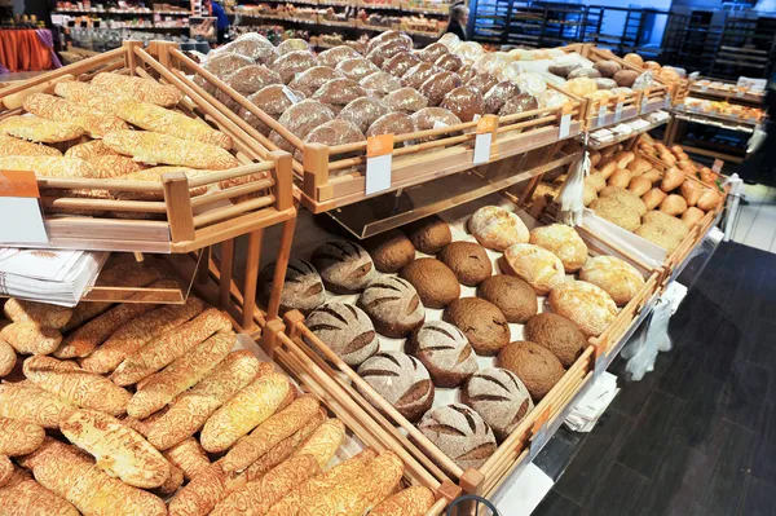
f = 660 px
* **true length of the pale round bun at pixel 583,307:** 0.134 metres.
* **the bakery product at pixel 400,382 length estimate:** 0.124 metres.
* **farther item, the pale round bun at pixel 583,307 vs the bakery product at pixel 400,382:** The pale round bun.
